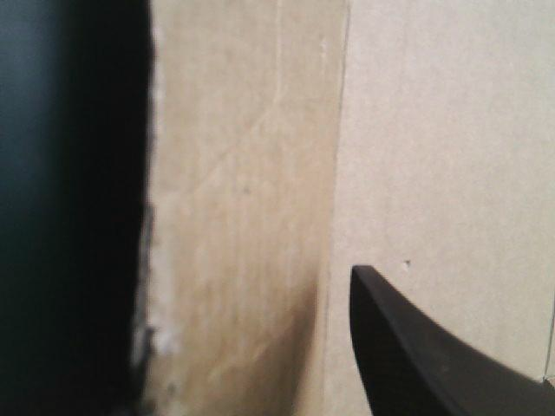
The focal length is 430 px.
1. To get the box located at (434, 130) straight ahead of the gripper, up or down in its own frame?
Up.
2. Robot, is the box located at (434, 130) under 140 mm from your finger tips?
Yes.
